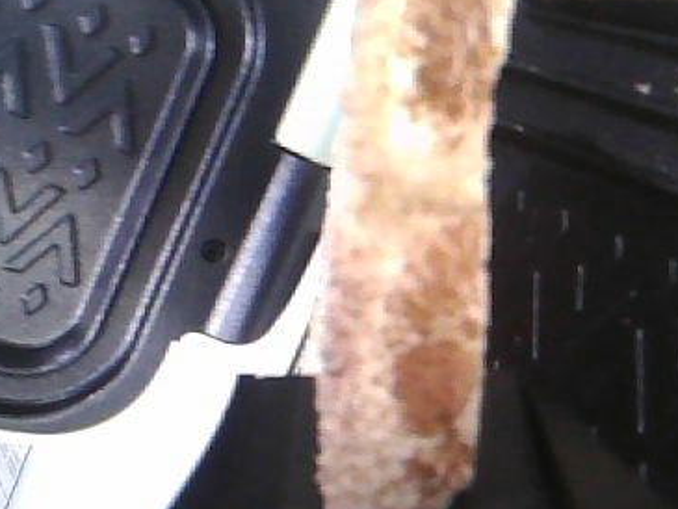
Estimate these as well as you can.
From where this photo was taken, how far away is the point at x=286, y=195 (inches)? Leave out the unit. 9.0
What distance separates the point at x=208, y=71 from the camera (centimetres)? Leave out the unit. 21.8
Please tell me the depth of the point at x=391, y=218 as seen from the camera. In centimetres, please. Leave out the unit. 8.1
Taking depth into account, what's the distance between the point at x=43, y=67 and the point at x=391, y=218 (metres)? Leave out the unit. 0.146
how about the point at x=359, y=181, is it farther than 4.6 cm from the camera yep
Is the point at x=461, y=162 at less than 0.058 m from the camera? nope
